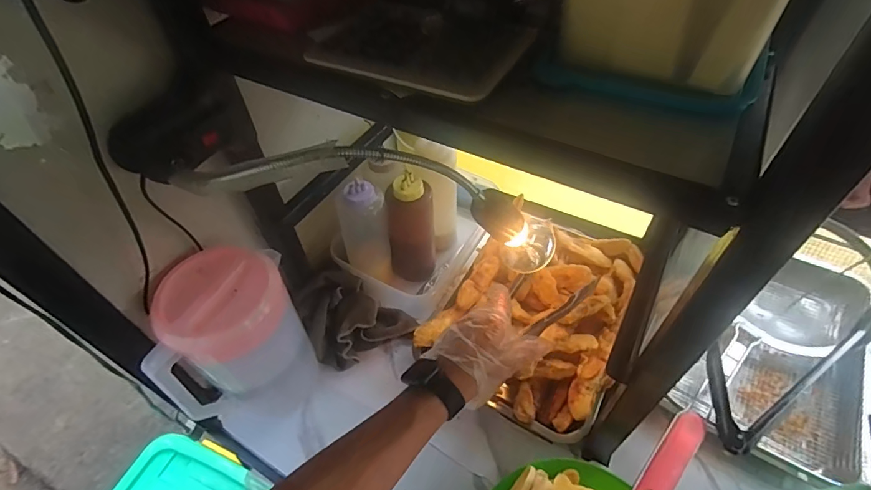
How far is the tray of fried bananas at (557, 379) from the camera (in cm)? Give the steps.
Endpoints: (627, 239), (511, 420)
Actual size ≈ 30.7 cm
Size in the image = √((627 - 511)² + (420 - 239)²) = 215 px
Focal length ≈ 430 px
Distance from the camera = focal length · actual size / size in the image = 430 · 30.7 / 215 = 61.4 cm
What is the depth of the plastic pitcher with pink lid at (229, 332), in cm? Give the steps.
Endpoints: (140, 365), (317, 363)
Actual size ≈ 21.6 cm
Size in the image = √((317 - 140)² + (365 - 363)²) = 177 px
Distance from the camera = focal length · actual size / size in the image = 430 · 21.6 / 177 = 52.5 cm
